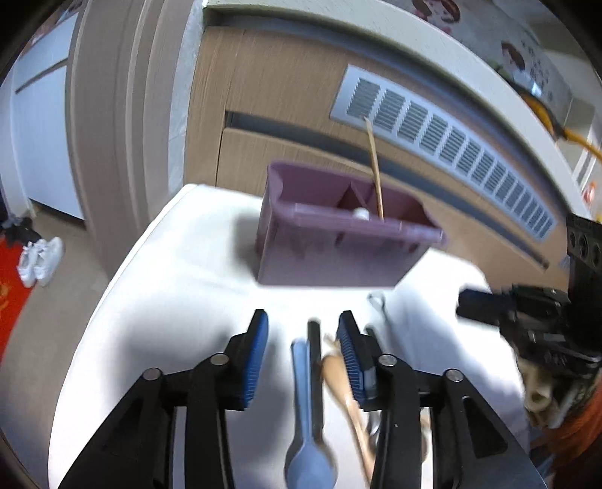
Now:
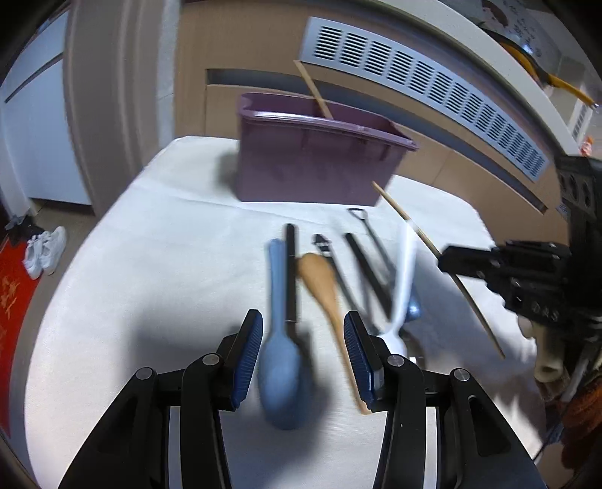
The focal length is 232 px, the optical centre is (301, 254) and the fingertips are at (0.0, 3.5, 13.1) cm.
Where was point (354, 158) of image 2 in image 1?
[384, 252]
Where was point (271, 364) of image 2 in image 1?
[300, 469]
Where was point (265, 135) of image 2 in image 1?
[298, 234]
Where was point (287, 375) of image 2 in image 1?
[316, 477]
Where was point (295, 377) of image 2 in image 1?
[323, 478]
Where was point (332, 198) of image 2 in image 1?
[354, 282]
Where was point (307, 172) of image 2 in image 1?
[334, 261]
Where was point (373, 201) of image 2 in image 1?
[393, 284]
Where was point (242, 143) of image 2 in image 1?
[270, 234]
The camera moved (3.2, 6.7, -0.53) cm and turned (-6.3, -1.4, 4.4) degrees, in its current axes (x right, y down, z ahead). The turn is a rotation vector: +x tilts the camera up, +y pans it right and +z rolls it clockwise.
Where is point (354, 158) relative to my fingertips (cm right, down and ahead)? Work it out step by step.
In image 1: (384, 252)
Lens distortion: too large to triangulate
Depth by eye ≈ 22.1 cm
Right of the camera ≈ 5.4 cm
Down from the camera ≈ -10.0 cm
Offset = (right, down, depth) − fingertips = (5.4, -10.0, 22.1) − (0.0, 3.5, 13.1) = (5.4, -13.5, 9.0) cm
If I closed now, would that point be between the fingertips? no
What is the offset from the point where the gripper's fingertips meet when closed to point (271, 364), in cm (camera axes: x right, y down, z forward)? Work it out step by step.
In image 1: (300, 469)
Lens distortion: too large to triangulate
Depth by eye ≈ 13.0 cm
Right of the camera ≈ -1.9 cm
Down from the camera ≈ 6.7 cm
Offset = (right, down, depth) − fingertips = (-1.9, 6.7, 13.0) − (0.0, 3.5, 13.1) = (-1.9, 3.2, -0.1) cm
If I closed now, would that point be between the fingertips? no
